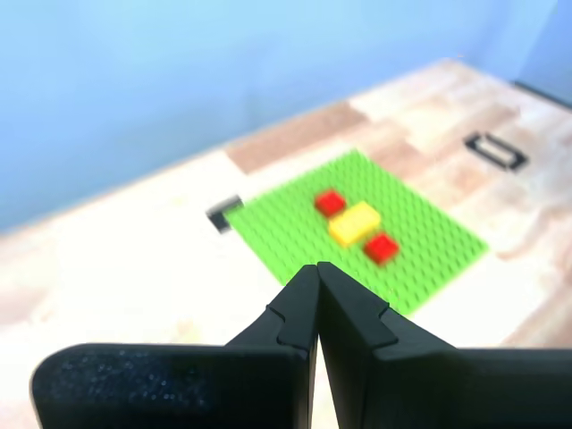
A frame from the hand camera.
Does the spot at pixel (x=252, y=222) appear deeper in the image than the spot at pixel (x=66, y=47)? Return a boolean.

False

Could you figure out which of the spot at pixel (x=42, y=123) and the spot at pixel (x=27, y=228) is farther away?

The spot at pixel (x=42, y=123).

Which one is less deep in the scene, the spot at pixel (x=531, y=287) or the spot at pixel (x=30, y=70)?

The spot at pixel (x=531, y=287).

